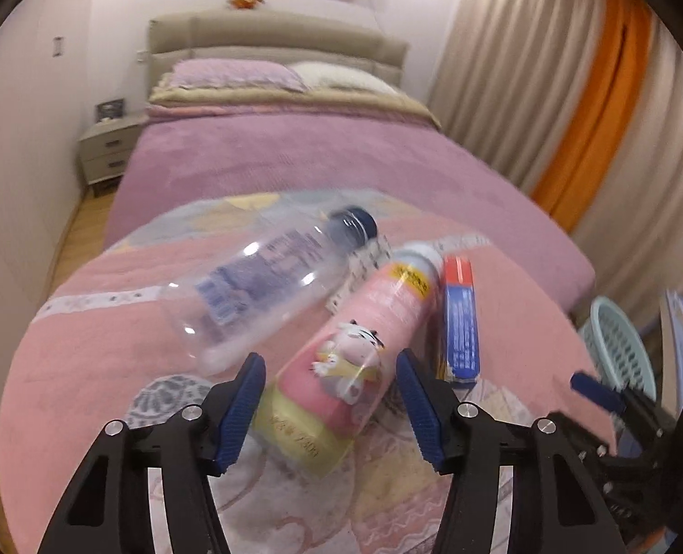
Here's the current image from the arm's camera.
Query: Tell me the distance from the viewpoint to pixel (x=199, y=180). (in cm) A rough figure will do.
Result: 63 cm.
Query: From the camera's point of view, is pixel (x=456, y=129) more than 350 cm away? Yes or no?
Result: No.
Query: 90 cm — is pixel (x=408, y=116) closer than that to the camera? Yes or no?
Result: No.
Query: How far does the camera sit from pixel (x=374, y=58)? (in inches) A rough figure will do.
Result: 65 in.
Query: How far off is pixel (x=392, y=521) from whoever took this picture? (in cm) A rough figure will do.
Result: 11 cm.
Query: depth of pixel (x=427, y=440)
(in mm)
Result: 72 mm.
